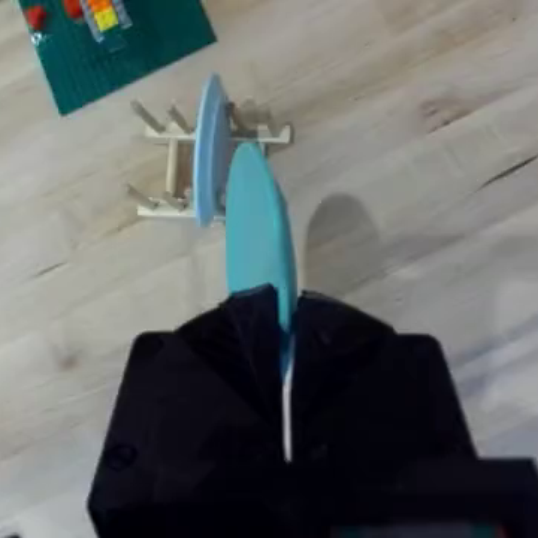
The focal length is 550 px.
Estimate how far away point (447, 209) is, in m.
0.446
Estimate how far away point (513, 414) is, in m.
0.420
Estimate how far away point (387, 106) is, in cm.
46.3
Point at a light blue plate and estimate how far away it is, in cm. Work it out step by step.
Position in the image: (211, 142)
Edge pixels: (208, 225), (217, 77)
Span in the image = sqrt((217 - 208)^2 + (225 - 77)^2) = 148 px
True span ≈ 10.4 cm
Depth = focal length * true span / span in the image = 550 * 10.4 / 148 = 38.6 cm
